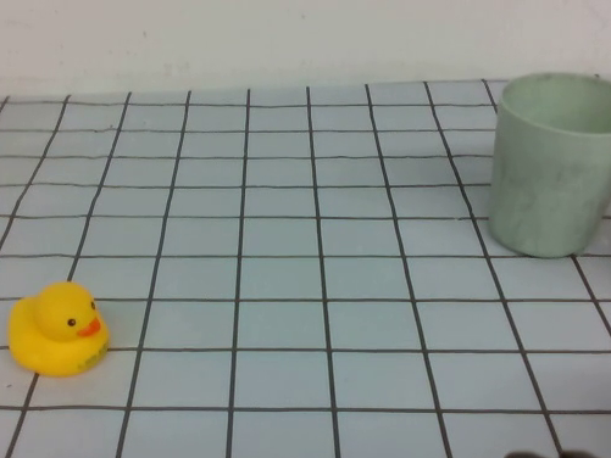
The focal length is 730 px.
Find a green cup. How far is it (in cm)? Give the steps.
Pixel: (540, 157)
Endpoints: (527, 253), (586, 76)
Span in pixels = √((586 − 527)² + (253 − 76)²) = 187 px
True span ≈ 10.0 cm
Depth = focal length × true span / span in pixels = 730 × 10.0 / 187 = 39.0 cm
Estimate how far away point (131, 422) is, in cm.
31.7
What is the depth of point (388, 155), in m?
0.486
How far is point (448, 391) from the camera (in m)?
0.331
